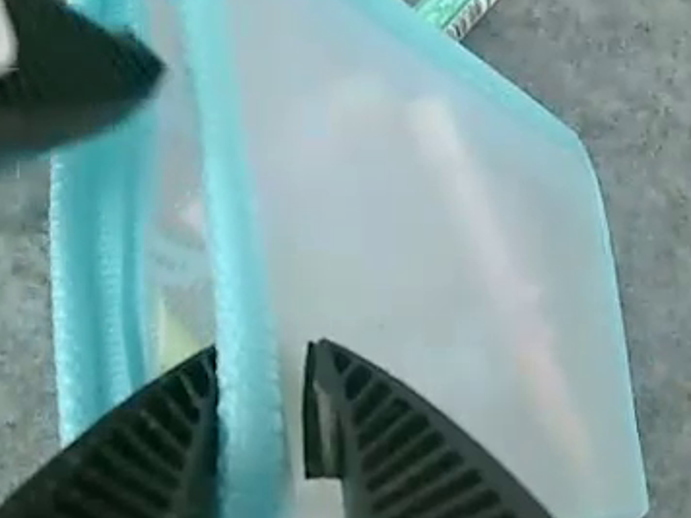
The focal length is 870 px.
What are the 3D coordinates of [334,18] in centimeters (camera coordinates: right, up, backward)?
(-0.2, 5.0, -18.0)

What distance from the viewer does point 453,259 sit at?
0.212 meters

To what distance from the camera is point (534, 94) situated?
11.87 inches

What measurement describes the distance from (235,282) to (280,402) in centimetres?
1.8

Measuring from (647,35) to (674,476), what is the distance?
0.508 feet

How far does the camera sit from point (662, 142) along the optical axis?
0.310m

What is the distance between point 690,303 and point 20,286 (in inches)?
8.52

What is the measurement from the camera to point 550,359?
240 mm

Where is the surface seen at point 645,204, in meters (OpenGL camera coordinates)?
(0.104, 0.019, -0.304)

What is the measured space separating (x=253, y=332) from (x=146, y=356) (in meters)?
0.024

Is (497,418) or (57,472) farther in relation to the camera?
(497,418)

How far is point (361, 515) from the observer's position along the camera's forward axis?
97mm

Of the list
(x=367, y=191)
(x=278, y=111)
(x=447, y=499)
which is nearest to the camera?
(x=447, y=499)

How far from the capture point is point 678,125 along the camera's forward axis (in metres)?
0.314

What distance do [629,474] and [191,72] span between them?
205 millimetres

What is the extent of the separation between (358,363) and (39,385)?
0.492 ft

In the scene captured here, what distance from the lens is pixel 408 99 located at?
20.2 centimetres

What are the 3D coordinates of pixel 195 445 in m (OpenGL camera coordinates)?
(-0.018, -0.023, -0.109)

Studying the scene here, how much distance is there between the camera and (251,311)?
0.397 ft

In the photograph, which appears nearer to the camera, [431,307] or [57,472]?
[57,472]

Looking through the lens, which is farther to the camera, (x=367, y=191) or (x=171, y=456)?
(x=367, y=191)

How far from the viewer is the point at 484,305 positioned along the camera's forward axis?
22.0 cm

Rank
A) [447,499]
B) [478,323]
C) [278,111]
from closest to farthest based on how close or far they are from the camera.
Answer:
[447,499] → [278,111] → [478,323]
